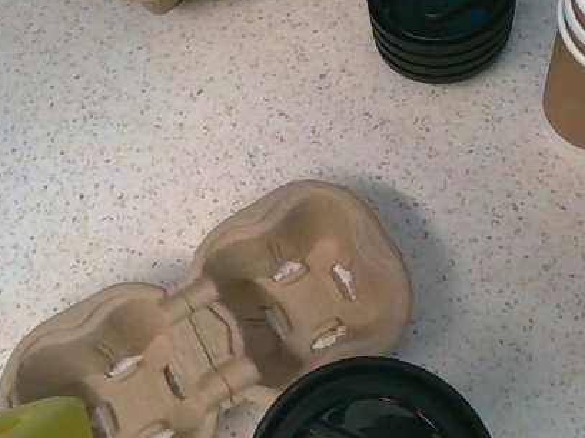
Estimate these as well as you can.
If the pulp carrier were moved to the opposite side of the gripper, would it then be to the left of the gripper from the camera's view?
no
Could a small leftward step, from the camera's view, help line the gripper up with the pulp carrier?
yes
